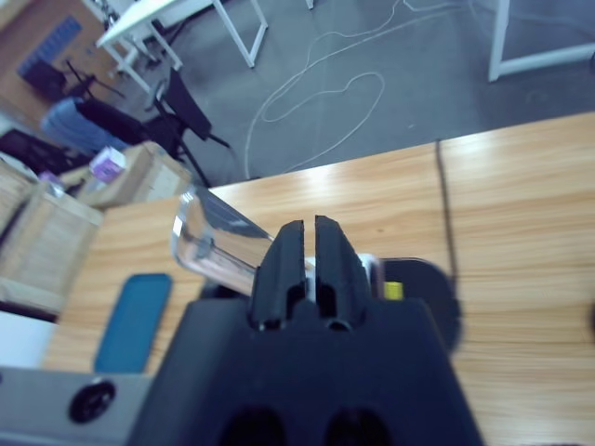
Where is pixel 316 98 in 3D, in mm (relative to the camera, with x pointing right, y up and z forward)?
(86, 1049, 2111)

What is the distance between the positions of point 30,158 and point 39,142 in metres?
0.133

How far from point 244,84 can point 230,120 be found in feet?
1.653

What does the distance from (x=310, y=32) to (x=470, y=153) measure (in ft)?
9.331

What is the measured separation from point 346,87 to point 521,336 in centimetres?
207.6

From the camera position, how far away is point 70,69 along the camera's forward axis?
342.4 centimetres

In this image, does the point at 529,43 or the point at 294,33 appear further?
the point at 294,33

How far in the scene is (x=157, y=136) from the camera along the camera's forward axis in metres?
1.611

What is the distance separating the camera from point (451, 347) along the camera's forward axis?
232 millimetres

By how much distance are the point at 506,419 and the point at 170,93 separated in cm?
190.8

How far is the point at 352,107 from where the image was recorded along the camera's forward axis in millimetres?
1897

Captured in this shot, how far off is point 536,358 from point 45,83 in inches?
189.69

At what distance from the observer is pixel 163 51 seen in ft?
12.656

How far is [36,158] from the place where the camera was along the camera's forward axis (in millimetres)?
1962

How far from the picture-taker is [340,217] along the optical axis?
0.546m

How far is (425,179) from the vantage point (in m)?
0.510

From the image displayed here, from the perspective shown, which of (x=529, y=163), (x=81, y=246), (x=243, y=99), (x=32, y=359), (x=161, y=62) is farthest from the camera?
(x=161, y=62)

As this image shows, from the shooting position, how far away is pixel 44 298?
2.948ft

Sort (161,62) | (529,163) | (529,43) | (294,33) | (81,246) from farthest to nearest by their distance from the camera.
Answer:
(161,62), (294,33), (529,43), (81,246), (529,163)

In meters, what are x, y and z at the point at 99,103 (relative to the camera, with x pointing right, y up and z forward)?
(-0.966, 0.623, 1.281)

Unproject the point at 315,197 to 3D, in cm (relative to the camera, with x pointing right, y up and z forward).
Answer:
(2.2, 8.4, 59.8)

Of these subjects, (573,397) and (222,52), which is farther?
(222,52)
